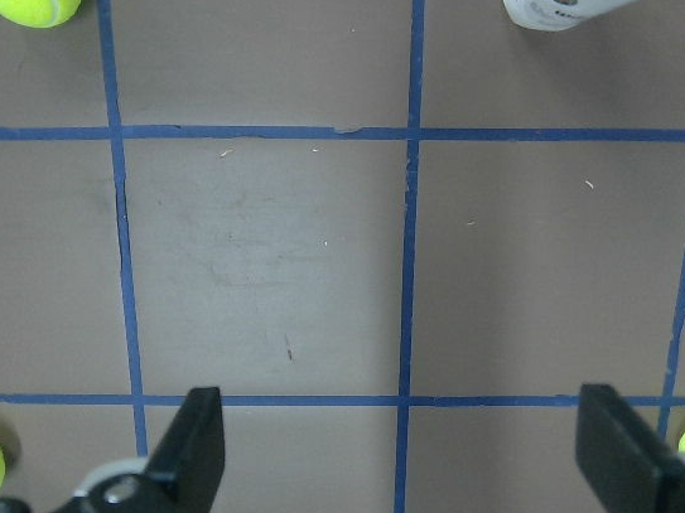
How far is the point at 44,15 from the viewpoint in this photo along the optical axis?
1.342ft

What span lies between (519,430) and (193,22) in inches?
17.43

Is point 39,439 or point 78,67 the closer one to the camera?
point 78,67

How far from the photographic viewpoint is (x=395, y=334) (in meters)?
0.513

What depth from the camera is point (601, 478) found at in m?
0.129

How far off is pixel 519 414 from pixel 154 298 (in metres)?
0.338

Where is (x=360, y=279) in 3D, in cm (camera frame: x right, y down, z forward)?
(1.5, 1.9, 50.0)

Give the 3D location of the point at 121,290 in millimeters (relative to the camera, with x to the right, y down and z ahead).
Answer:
(-187, 29, 505)

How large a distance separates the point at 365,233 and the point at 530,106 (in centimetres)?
16.6

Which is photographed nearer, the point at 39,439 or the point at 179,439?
the point at 179,439

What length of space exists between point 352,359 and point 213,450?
1.276ft

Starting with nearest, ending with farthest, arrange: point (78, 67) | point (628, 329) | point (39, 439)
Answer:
point (78, 67), point (628, 329), point (39, 439)

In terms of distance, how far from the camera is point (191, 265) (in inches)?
19.63

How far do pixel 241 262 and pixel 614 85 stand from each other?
13.08 inches

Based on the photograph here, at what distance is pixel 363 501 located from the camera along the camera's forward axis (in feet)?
1.825

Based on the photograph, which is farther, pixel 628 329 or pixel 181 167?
pixel 628 329

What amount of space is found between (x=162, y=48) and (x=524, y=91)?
282 mm

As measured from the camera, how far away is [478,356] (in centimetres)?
51.7

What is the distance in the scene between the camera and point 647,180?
476mm

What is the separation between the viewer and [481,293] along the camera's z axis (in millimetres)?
502

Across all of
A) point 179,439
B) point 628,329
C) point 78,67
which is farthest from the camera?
point 628,329

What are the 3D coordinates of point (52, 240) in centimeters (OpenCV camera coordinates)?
(-24.0, -1.4, 49.4)

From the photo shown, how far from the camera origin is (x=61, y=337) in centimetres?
51.7
